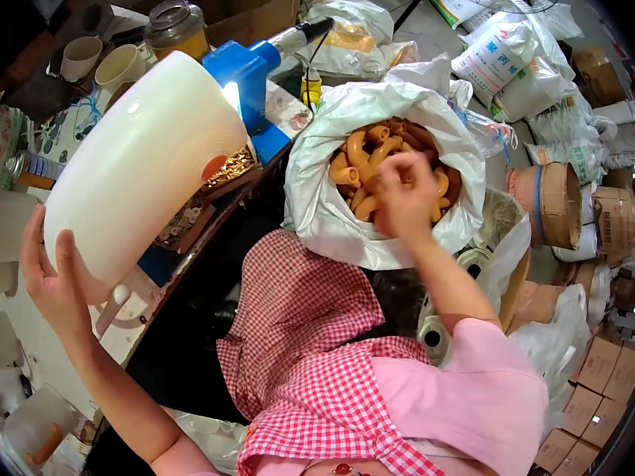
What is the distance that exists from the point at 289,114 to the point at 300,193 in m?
0.168

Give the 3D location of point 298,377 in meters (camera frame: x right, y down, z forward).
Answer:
(-0.024, 0.187, 0.289)

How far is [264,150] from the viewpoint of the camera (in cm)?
39.8

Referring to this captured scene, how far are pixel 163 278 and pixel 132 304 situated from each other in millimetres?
97

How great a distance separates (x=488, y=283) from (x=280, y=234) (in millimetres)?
640

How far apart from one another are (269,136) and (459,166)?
13.88 inches

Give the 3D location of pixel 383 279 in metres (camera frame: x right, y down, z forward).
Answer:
(0.199, 0.123, 0.715)

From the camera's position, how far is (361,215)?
16.77 inches

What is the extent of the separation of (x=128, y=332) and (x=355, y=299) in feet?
1.542

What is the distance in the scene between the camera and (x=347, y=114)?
13.21 inches

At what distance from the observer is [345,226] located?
1.554 feet

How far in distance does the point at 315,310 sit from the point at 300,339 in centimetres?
6.7

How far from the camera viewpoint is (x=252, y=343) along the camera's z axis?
48.6 centimetres

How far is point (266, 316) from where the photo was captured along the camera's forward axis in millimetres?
518

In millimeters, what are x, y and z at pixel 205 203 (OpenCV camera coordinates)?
(-163, -51, 329)

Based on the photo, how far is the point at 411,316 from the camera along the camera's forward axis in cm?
60.9

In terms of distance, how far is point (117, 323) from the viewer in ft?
1.139

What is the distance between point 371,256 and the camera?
18.37 inches
